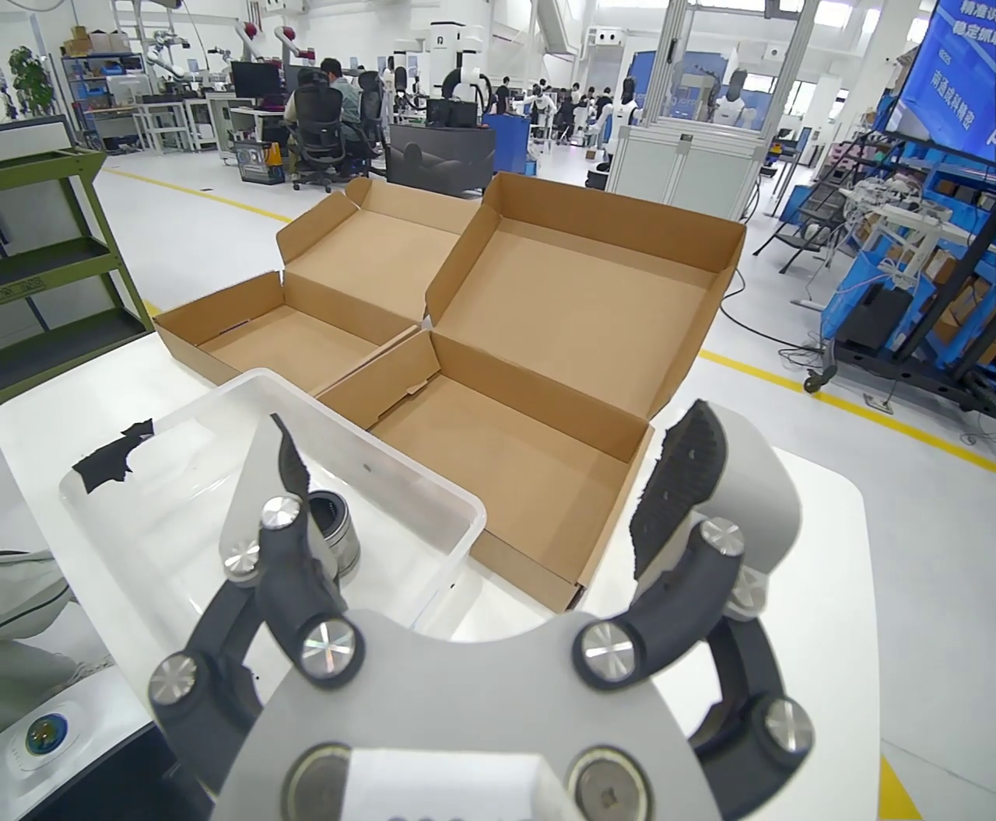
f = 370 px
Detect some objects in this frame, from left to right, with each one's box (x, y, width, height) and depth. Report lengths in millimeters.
translucent plastic bin: [60, 369, 425, 329]; 343 mm
brown cardboard box: [153, 271, 264, 126]; 611 mm
black computer monitor: [230, 61, 52, 37]; 3280 mm
brown cardboard box: [277, 178, 202, 146]; 648 mm
black office chair: [291, 83, 54, 110]; 3312 mm
metal cylinder: [308, 491, 52, 87]; 318 mm
brown cardboard box: [323, 174, 422, 437]; 466 mm
black office chair: [357, 71, 29, 105]; 3390 mm

